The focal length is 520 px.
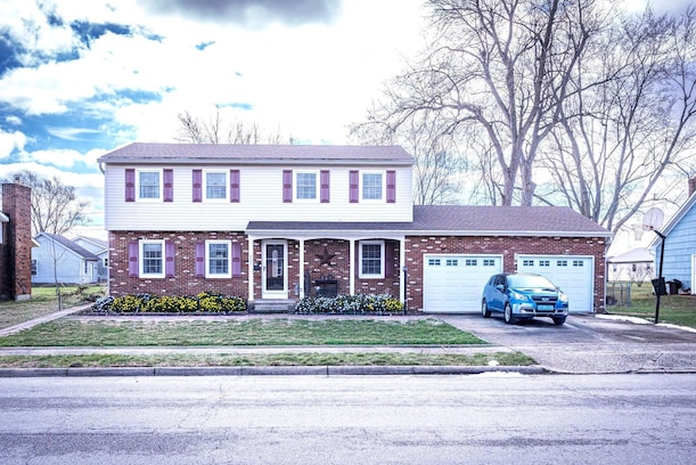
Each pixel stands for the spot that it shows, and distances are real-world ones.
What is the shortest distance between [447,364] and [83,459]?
21.5ft

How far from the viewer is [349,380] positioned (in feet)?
29.4

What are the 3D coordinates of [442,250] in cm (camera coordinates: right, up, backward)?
(371, -70, -2017)

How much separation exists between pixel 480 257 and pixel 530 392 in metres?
12.7

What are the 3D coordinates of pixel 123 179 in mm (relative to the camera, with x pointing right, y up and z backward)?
(-9175, 2163, -21194)

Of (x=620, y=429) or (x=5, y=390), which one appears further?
(x=5, y=390)

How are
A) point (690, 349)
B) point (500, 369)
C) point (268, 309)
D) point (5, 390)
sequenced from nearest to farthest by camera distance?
point (5, 390), point (500, 369), point (690, 349), point (268, 309)

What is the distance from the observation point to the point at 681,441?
551cm

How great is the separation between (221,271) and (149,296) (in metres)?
2.89

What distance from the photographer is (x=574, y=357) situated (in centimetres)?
1077

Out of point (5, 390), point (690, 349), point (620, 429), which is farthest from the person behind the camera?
point (690, 349)

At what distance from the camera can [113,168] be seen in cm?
2112

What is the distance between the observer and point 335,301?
1897 centimetres

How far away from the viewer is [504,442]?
5459mm

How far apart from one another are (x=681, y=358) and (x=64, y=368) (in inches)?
480

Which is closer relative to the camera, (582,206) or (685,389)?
(685,389)

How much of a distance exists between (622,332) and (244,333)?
10629 mm

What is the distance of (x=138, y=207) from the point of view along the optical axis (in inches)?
831

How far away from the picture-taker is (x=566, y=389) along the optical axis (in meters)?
8.16

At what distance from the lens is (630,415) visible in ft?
21.5

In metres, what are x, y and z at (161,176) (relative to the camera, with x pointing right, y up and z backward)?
(-7.67, 2.31, -21.27)

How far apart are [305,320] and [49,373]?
27.2 feet

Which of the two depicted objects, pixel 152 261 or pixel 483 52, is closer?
pixel 152 261
